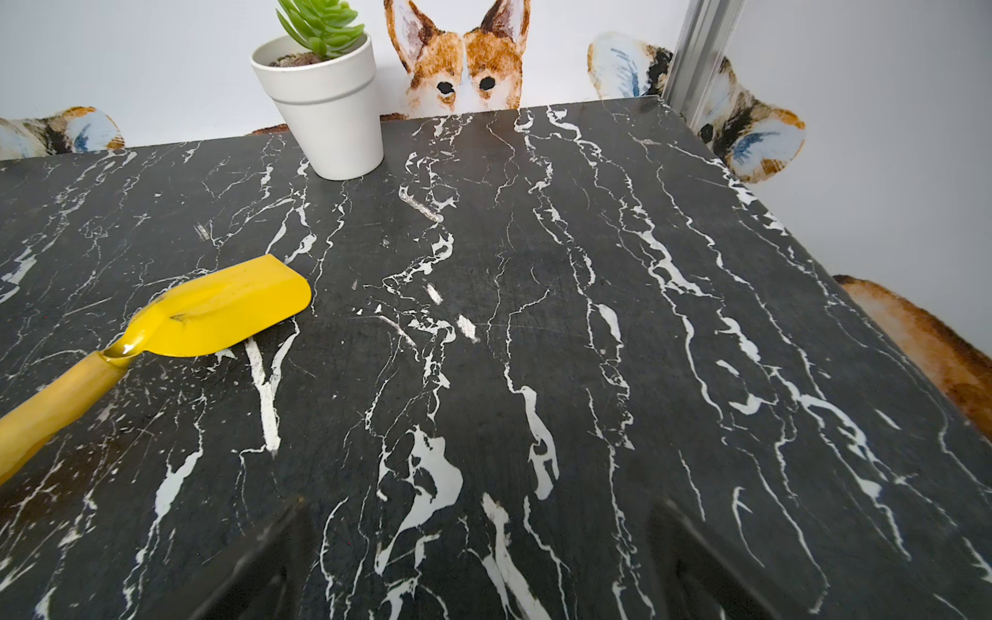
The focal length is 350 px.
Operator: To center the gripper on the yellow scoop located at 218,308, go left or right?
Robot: Confirmed: left.
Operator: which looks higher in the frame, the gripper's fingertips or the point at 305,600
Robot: In the frame, the gripper's fingertips appear higher than the point at 305,600.
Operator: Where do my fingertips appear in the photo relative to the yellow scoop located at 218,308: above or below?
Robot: The fingertips appear below the yellow scoop located at 218,308 in the photo.
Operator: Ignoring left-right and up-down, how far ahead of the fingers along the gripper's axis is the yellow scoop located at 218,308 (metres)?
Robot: 0.113m ahead.
